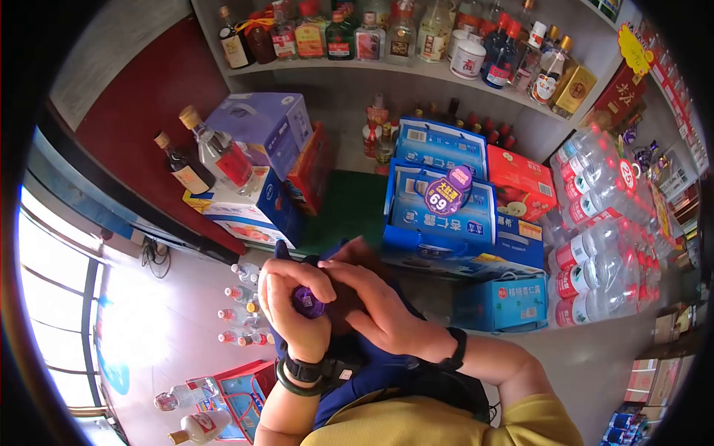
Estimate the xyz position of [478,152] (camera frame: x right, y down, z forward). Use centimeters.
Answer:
(28.1, -20.0, 50.7)

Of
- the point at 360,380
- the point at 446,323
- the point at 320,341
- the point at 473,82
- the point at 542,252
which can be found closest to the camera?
the point at 320,341

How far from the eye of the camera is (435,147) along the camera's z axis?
50.6 centimetres

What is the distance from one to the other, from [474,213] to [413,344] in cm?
30.8

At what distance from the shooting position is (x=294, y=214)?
67.4cm

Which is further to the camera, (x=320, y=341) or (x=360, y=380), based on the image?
(x=360, y=380)

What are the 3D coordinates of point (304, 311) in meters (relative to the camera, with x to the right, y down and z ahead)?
(-0.069, 0.088, 0.233)

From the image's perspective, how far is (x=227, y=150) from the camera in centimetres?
33.6

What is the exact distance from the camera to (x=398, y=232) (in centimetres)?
44.3

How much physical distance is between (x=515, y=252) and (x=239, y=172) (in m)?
0.667

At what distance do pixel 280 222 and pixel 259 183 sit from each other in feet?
0.459

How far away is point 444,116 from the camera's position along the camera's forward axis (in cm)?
73.2

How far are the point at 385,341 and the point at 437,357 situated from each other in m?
0.086

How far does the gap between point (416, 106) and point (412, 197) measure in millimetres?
473

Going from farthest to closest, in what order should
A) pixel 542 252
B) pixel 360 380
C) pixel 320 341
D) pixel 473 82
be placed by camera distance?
pixel 542 252, pixel 473 82, pixel 360 380, pixel 320 341

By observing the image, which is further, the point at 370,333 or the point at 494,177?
the point at 494,177

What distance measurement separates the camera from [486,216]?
0.447 m

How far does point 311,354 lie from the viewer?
0.230m

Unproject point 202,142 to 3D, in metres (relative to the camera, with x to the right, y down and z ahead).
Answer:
(-0.287, -0.155, 0.296)

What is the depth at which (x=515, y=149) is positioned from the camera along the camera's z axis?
66.6 centimetres

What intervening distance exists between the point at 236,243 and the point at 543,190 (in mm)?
994

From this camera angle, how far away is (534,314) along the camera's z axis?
1.674 feet

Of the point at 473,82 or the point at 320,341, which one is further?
the point at 473,82
